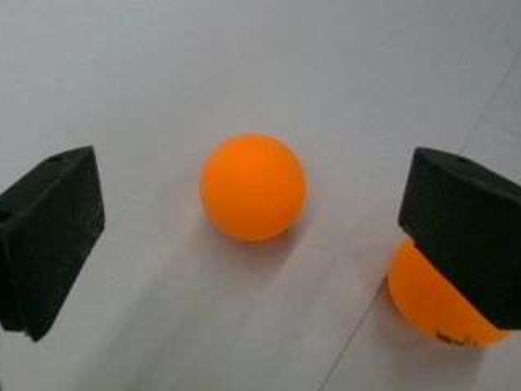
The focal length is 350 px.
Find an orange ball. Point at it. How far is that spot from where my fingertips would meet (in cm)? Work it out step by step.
Where the fingertips would meet: pixel (245, 180), depth ~ 10.8 cm
Orange ball: pixel (251, 183), depth ~ 11.7 cm
Forward = object depth - fingertip depth = 11.7 - 10.8 = 0.9 cm
Right of the fingertips ~ 0.3 cm
Down from the fingertips ~ 0.0 cm
Straight-line distance = sqrt(forward**2 + right**2 + down**2) = sqrt(0.9**2 + 0.3**2 + 0.0**2) = 0.9 cm
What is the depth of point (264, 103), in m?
0.180
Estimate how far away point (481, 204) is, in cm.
7.2
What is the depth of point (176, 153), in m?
0.164
